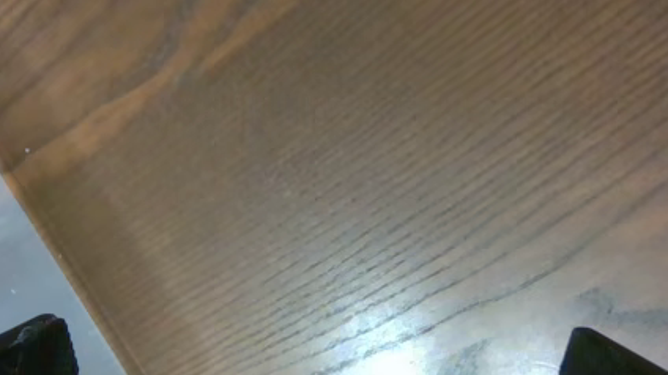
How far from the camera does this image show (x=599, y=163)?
224mm

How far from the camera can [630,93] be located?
0.216 m

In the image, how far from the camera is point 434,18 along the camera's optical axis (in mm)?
220

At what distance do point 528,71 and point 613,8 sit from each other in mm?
40

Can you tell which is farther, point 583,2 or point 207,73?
point 207,73

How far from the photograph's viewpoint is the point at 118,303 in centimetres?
27.7

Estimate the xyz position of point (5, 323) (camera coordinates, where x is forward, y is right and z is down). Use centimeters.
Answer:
(29.1, -19.3, 8.0)

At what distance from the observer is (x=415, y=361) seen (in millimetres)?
257

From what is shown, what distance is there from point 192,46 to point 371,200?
11.2cm

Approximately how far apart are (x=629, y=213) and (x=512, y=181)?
0.166 feet

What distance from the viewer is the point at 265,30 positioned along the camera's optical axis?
0.232 m

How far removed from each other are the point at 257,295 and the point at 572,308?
0.150 meters

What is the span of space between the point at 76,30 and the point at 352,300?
0.628ft

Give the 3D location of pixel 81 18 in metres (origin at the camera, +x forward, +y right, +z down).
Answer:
(0.244, -0.125, -0.083)

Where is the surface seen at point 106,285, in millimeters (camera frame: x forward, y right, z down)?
(275, -125, 54)

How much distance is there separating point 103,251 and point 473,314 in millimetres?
194

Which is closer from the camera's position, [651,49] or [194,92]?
[651,49]

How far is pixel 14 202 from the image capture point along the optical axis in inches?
10.71

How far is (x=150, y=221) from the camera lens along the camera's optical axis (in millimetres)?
262

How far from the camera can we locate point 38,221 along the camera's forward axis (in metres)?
0.273
